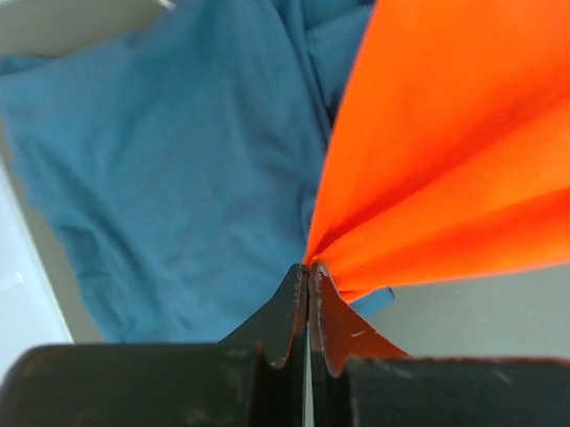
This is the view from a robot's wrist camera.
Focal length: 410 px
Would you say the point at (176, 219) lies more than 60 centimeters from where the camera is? no
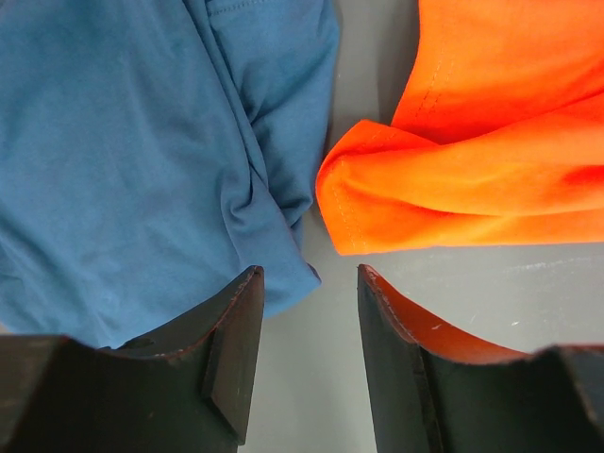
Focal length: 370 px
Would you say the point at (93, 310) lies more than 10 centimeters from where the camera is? yes
